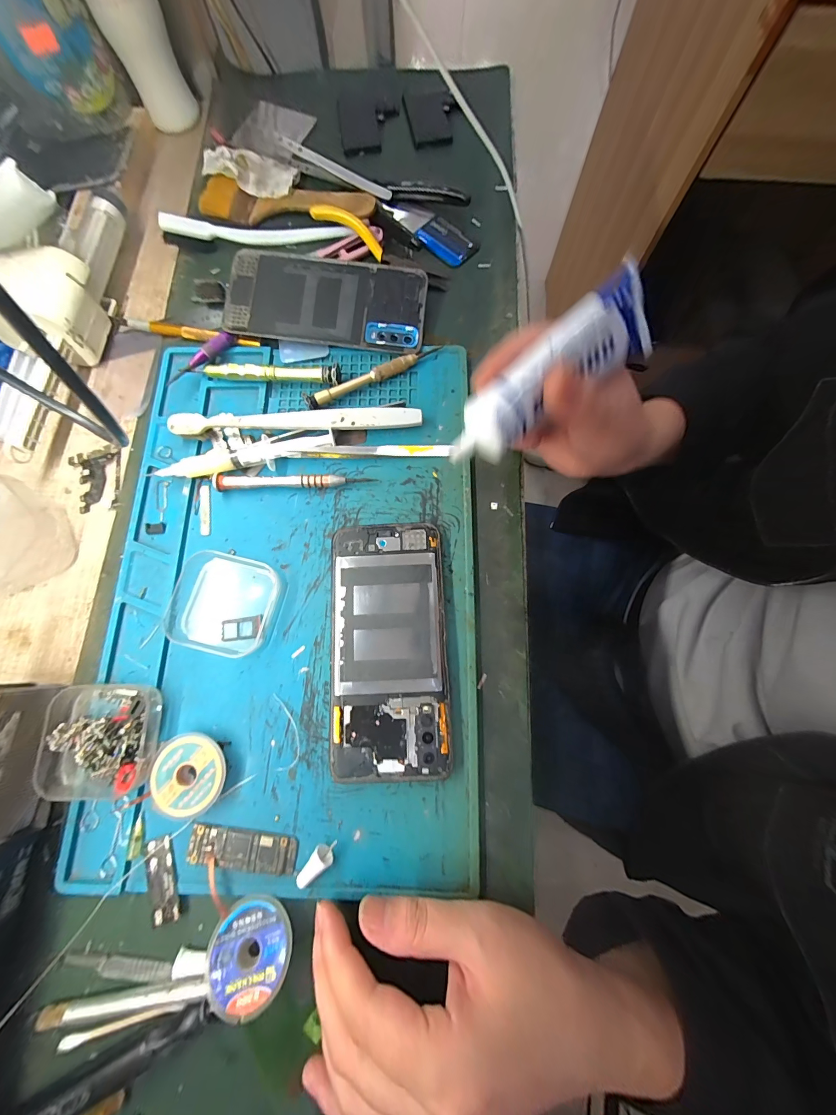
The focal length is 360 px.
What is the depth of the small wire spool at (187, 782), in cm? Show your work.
Edge pixels: (187, 733), (187, 821)
Real size: about 5.3 cm
Size in pixels = 821 - 733 = 88 px
Depth = focal length * real size / size in pixels = 360 * 5.3 / 88 = 21.7 cm
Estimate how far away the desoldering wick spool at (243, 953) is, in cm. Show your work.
Edge pixels: (250, 897), (246, 1023)
Real size: about 6.9 cm
Size in pixels = sqrt((250 - 246)^2 + (1023 - 897)^2) = 126 px
Depth = focal length * real size / size in pixels = 360 * 6.9 / 126 = 19.7 cm
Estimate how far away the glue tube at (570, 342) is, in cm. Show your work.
Edge pixels: (453, 462), (644, 294)
Real size: about 12.7 cm
Size in pixels = sqrt((644 - 453)^2 + (462 - 294)^2) = 254 px
Depth = focal length * real size / size in pixels = 360 * 12.7 / 254 = 18.0 cm
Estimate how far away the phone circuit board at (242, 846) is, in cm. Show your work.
Edge pixels: (188, 844), (296, 859)
Real size: about 6.4 cm
Size in pixels = sqrt((296 - 188)^2 + (859 - 844)^2) = 109 px
Depth = focal length * real size / size in pixels = 360 * 6.4 / 109 = 21.1 cm
